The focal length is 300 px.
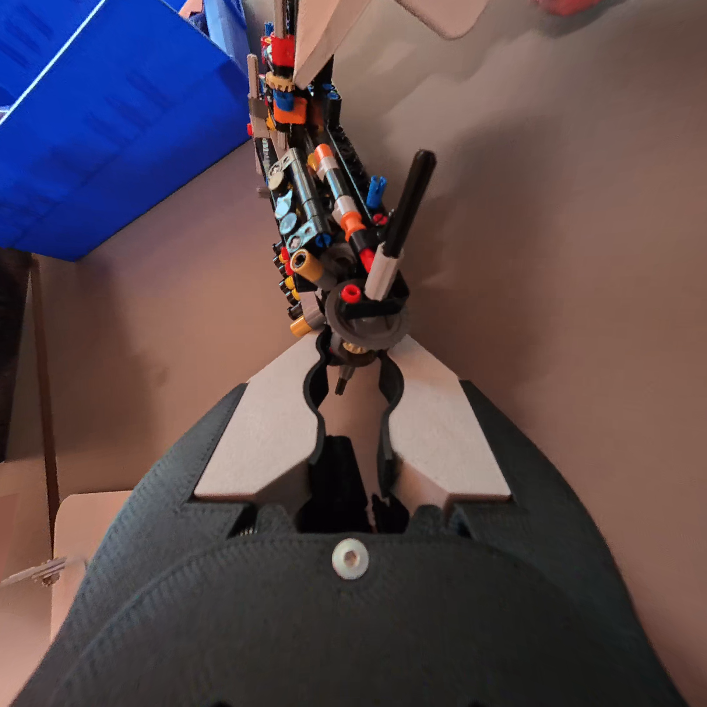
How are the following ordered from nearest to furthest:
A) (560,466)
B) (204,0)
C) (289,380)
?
(289,380) → (560,466) → (204,0)

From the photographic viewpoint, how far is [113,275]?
11.65 inches

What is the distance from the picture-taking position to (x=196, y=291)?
0.812ft

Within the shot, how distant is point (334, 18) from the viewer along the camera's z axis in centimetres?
10.1

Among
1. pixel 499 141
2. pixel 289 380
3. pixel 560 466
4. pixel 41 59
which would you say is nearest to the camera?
pixel 289 380

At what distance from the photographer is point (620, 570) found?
126 millimetres

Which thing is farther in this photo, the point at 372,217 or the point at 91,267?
the point at 91,267

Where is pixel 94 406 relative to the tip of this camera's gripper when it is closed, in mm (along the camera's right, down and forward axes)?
(-247, 66, 132)

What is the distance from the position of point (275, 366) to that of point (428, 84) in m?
0.207

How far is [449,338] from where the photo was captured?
16.4 cm

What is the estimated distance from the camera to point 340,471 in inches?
7.09

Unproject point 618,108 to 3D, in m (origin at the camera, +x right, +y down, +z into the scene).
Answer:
(0.130, -0.120, 0.145)

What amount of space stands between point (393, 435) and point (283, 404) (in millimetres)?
33

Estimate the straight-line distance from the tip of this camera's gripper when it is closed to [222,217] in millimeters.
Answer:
173

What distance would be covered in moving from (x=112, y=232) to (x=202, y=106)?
0.571 feet

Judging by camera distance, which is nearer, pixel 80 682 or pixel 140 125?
pixel 80 682

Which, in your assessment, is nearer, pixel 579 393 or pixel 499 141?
pixel 579 393

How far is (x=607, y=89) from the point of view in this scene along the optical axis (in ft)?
0.485

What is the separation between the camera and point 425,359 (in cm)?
10.4

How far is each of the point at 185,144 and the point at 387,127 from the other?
158 millimetres

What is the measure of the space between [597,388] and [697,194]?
0.094 meters

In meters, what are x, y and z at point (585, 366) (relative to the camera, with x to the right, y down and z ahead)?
(0.108, 0.006, 0.139)

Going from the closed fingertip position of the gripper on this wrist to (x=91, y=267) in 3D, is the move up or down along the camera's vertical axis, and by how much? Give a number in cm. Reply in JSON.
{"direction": "up", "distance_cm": 7.5}

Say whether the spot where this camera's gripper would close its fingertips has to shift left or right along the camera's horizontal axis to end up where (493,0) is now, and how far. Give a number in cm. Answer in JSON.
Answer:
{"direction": "right", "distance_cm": 8.3}

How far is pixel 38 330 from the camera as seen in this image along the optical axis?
1.123 ft

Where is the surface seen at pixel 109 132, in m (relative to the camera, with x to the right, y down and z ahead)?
(-0.169, -0.153, 0.206)

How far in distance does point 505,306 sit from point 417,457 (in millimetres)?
117
